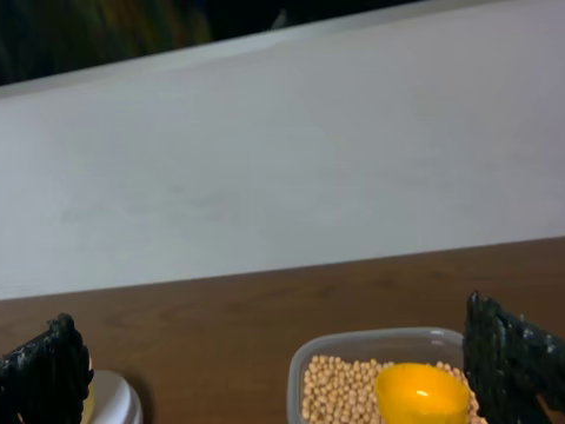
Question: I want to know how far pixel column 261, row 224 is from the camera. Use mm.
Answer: approximately 640 millimeters

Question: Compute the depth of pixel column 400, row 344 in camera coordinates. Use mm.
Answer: approximately 349 millimeters

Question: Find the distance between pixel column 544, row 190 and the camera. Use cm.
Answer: approximately 61.5 centimeters

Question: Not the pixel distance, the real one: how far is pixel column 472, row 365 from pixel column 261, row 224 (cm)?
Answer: approximately 55.2 centimeters

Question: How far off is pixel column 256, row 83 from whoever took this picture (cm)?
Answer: approximately 57.0 centimeters

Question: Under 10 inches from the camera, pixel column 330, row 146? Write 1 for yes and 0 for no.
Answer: 0

